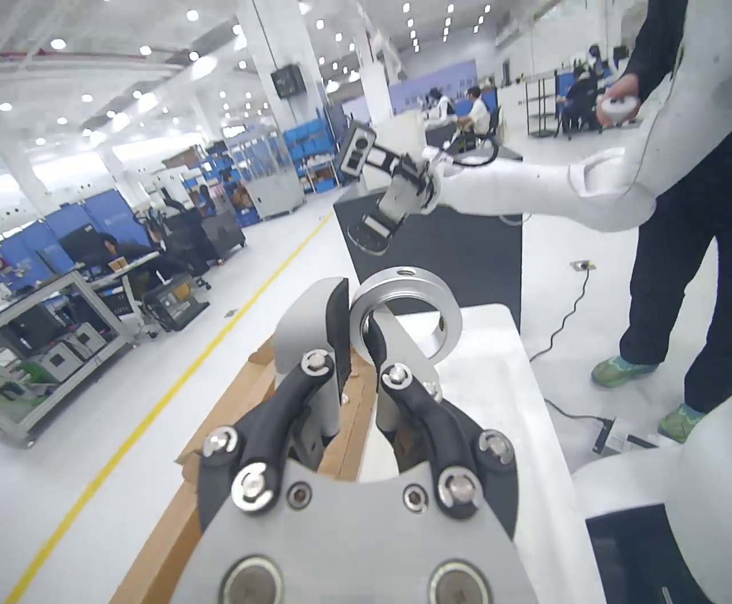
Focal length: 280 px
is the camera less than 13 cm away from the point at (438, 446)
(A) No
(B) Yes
(B)
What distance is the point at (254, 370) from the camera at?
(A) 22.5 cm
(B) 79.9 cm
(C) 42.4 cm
(B)
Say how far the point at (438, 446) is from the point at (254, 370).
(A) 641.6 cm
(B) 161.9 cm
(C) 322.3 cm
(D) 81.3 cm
(D)
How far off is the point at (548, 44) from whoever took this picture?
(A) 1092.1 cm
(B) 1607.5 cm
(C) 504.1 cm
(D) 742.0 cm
(C)
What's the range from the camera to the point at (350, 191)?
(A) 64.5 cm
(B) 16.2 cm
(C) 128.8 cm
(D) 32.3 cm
(C)
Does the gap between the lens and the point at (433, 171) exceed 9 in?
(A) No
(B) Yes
(B)
